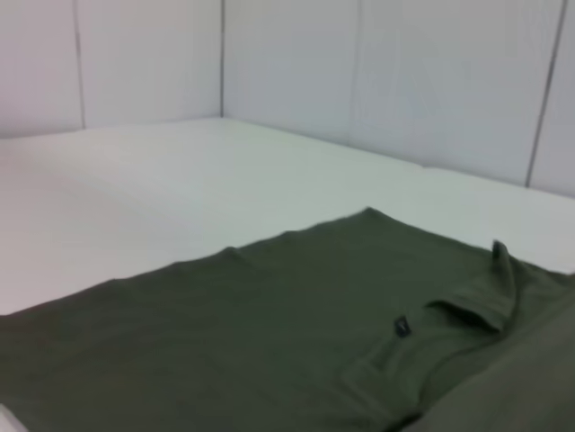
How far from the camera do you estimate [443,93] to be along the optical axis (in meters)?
0.997

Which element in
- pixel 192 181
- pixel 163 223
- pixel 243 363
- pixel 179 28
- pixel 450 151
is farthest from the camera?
pixel 179 28

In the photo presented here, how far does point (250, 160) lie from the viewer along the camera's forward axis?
98.9 cm

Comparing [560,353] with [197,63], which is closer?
[560,353]

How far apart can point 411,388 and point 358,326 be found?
0.274 ft

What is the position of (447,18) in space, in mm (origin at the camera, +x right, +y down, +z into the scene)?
(289, -349, 962)

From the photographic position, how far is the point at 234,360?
39.5 centimetres

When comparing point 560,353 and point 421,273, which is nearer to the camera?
point 560,353

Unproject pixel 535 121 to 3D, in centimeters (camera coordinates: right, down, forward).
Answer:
(41.4, -16.0, 90.0)

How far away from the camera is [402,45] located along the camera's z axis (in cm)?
103.1

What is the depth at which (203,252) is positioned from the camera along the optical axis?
1.912 feet

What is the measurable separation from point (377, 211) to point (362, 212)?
0.020 meters

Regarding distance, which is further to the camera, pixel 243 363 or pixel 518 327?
pixel 518 327

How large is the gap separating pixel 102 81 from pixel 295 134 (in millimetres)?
421

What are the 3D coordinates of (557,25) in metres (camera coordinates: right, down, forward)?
(0.423, -0.297, 0.847)

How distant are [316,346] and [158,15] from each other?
93.8 cm

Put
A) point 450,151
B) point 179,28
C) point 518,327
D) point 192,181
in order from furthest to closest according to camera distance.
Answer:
1. point 179,28
2. point 450,151
3. point 192,181
4. point 518,327

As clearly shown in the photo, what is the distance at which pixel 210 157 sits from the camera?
0.990 metres

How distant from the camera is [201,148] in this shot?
1.047 m

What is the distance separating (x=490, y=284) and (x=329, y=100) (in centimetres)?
71.7

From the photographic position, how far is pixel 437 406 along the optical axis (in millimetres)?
360

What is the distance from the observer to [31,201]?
708mm

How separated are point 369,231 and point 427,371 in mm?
271
